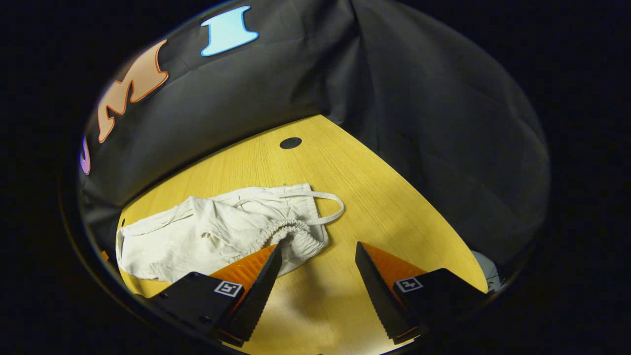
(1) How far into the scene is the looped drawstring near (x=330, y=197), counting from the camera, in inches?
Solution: Roughly 8.5 inches.
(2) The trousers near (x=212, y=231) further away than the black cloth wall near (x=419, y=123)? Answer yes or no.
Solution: No.
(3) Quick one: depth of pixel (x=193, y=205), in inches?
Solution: Roughly 8.1 inches.
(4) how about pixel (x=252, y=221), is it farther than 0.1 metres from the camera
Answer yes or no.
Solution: Yes.
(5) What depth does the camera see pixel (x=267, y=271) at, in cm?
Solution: Roughly 9.6 centimetres.
